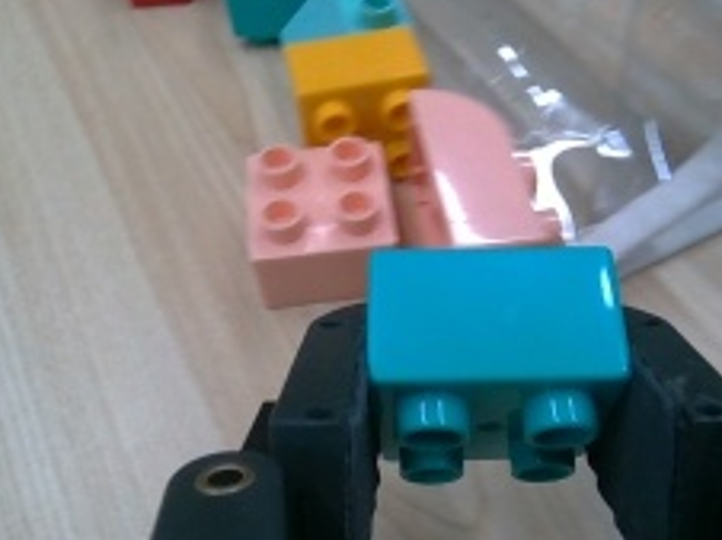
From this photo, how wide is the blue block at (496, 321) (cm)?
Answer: 3.0 cm
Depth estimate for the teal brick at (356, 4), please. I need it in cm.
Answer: 18.0 cm
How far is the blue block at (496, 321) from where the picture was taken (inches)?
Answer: 3.2 in
